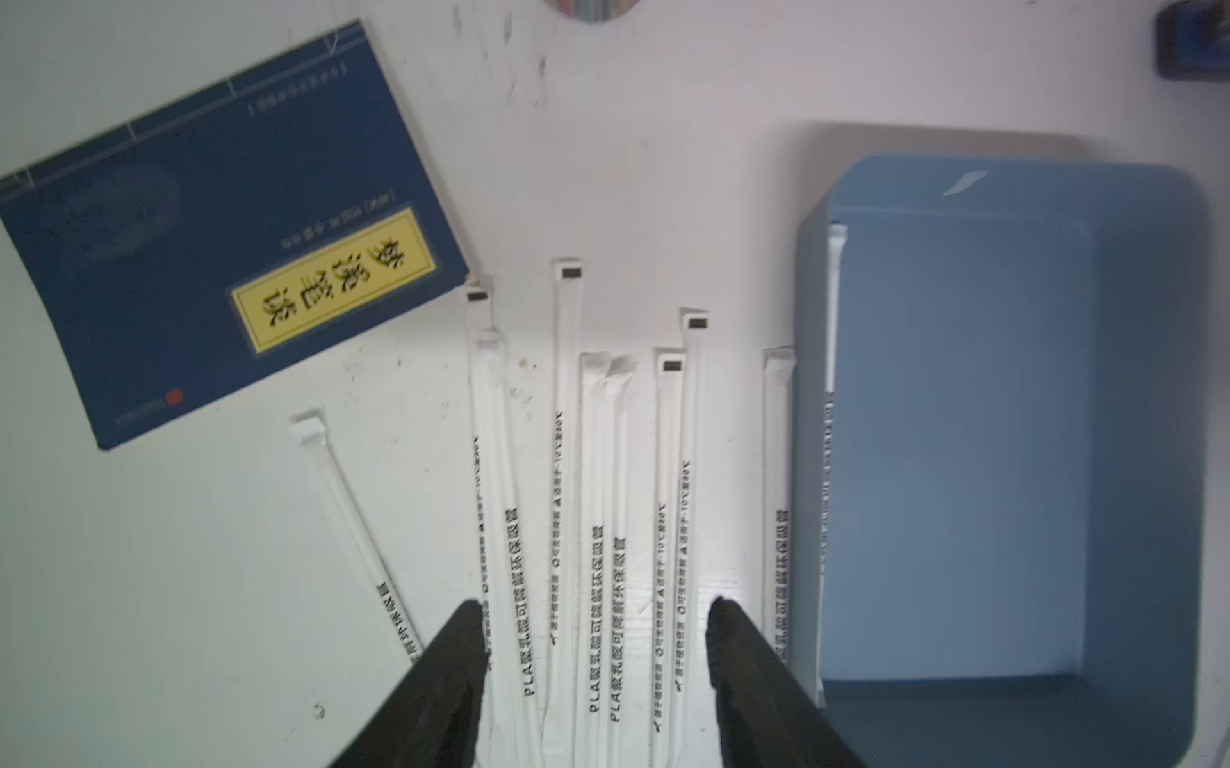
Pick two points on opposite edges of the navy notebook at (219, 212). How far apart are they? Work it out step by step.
True size ≈ 12.8 cm
Edge pixels: (172, 105), (287, 365)
Size in pixels = √((287 − 172)² + (365 − 105)²) = 284 px
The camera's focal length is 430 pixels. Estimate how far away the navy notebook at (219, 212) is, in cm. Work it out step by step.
Depth = focal length × true size ÷ size in pixels = 430 × 12.8 ÷ 284 = 19.4 cm
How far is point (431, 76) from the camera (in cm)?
21.6
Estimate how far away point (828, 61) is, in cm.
22.8
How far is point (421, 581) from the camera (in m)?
0.218
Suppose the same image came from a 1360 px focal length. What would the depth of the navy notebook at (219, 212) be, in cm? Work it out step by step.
Depth = focal length × true size ÷ size in pixels = 1360 × 12.8 ÷ 284 = 61.3 cm
